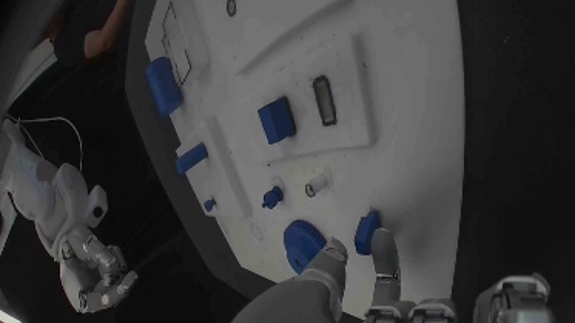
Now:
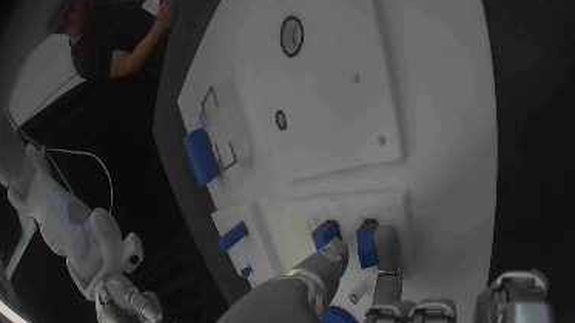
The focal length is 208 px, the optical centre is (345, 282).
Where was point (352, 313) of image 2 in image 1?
[314, 221]
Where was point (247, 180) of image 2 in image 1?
[206, 95]
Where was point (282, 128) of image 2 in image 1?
[232, 14]
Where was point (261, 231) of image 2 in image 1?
[219, 146]
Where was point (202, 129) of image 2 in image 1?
[165, 57]
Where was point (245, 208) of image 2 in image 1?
[203, 124]
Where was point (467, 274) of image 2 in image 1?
[438, 126]
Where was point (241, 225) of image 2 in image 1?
[200, 146]
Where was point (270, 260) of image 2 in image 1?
[229, 179]
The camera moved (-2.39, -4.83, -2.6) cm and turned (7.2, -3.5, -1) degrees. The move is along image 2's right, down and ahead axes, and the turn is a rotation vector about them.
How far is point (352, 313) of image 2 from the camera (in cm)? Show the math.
In image 1: (314, 221)
Lens distortion: too large to triangulate
Depth by eye ≈ 22.1 cm
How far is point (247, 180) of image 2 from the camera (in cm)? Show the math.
In image 1: (206, 95)
Lens distortion: too large to triangulate
Depth by eye ≈ 21.7 cm
